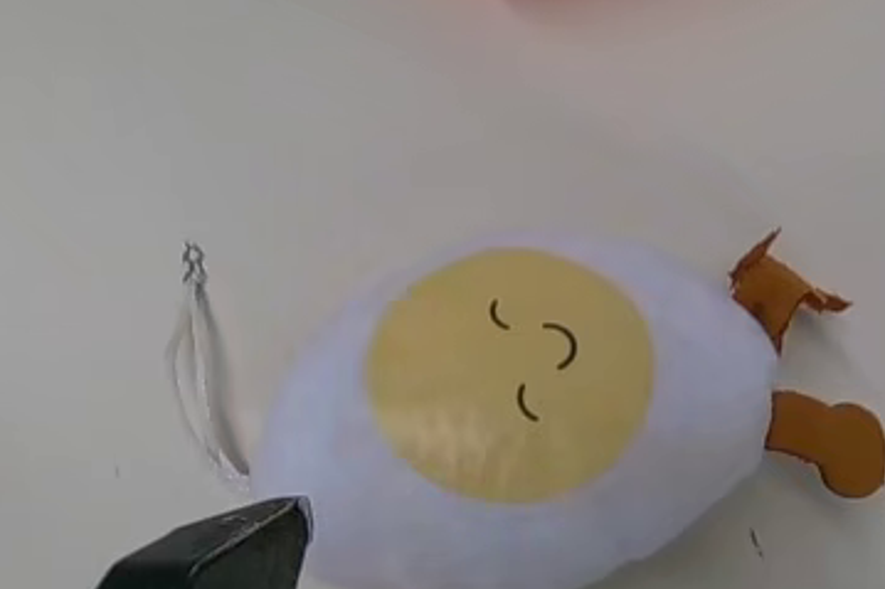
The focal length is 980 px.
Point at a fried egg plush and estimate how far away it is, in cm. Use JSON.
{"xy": [518, 417], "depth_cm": 15.6}
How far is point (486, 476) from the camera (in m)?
0.154
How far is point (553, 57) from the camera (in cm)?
21.9
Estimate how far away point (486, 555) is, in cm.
15.6
